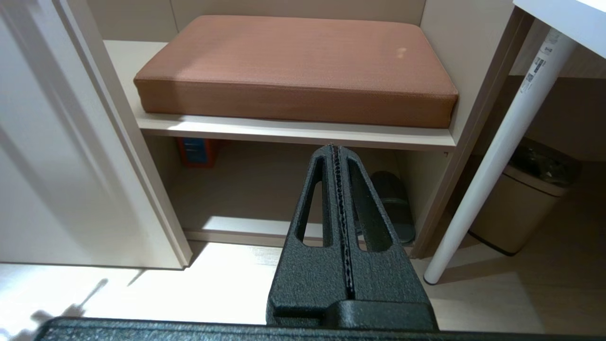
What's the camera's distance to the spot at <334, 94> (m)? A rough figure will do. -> I'd estimate 0.63 m.
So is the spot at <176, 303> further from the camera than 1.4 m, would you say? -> No
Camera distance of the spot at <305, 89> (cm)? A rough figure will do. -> Approximately 62 cm.
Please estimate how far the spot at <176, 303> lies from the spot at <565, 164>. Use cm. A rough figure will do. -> They're about 104 cm apart.
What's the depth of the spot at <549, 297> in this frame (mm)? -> Somewhere near 816 mm.
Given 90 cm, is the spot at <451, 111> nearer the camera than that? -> Yes
